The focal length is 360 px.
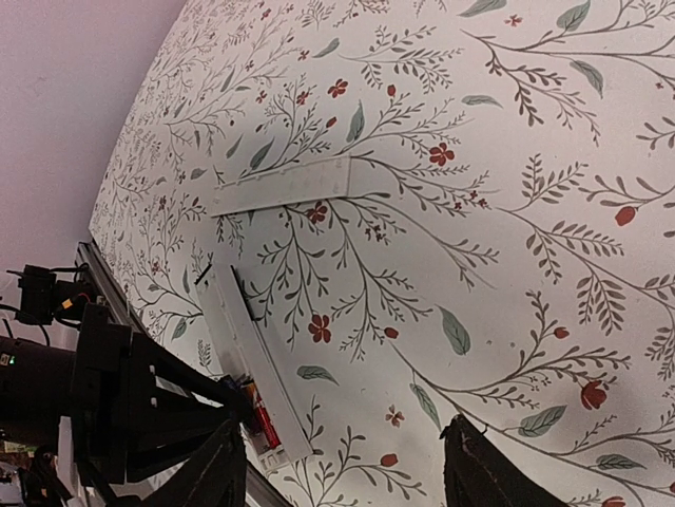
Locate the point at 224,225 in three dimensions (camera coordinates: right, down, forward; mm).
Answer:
(-97, -22, 294)

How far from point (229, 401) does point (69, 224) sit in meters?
0.667

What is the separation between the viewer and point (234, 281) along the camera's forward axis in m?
0.259

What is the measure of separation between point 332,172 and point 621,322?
18.5 cm

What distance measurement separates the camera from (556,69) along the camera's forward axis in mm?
153

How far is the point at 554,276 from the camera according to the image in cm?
14.2

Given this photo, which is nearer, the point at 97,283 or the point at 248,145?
the point at 248,145

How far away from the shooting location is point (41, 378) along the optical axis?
0.123m

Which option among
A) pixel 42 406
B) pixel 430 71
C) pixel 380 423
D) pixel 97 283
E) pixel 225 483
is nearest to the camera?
pixel 225 483

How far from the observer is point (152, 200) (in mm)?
407

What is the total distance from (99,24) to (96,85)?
129mm

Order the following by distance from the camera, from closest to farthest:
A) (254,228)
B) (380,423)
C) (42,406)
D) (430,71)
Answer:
1. (42,406)
2. (380,423)
3. (430,71)
4. (254,228)

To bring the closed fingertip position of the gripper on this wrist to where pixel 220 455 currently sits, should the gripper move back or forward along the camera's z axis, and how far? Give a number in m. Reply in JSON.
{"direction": "back", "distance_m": 0.020}

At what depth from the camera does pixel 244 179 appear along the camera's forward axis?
11.19 inches

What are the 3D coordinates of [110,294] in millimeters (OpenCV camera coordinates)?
(-336, 63, 452)

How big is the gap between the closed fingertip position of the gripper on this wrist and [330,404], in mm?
112

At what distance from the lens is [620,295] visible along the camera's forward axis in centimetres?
12.1

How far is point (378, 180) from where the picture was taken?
209 millimetres

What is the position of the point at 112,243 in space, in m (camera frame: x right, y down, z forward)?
(-0.351, -0.012, 0.482)

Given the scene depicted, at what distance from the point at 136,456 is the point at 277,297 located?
0.451 feet

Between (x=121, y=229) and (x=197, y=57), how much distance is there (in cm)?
27.1

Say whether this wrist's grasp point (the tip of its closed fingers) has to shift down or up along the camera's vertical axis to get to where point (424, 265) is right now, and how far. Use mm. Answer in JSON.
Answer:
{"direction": "up", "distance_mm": 45}

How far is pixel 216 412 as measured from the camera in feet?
0.590

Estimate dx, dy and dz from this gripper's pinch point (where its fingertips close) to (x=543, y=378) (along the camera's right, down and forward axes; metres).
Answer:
(0.089, 0.004, 0.042)

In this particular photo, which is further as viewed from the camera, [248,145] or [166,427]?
[248,145]

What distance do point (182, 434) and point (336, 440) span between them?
87mm

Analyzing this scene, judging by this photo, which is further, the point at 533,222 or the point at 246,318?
the point at 246,318
